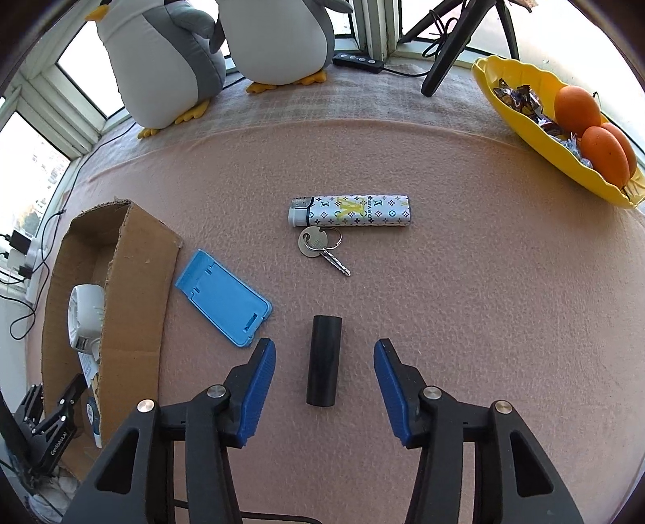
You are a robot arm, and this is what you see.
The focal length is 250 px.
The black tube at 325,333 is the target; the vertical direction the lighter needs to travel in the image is down.
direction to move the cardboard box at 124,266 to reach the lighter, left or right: right
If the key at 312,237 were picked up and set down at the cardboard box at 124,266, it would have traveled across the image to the left.
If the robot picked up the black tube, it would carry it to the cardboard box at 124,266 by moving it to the left in the frame.
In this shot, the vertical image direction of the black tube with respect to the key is down.
